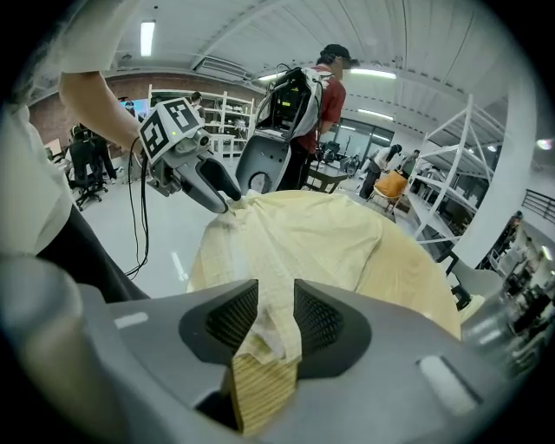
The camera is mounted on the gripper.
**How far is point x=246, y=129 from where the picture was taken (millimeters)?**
3909 millimeters

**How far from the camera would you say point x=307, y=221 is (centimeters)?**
27.7 centimeters

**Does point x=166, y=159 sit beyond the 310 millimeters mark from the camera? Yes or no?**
no

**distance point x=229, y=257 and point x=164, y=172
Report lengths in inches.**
6.5 inches

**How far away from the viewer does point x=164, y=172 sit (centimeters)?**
15.7 centimeters

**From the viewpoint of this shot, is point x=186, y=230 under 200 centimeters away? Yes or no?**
yes

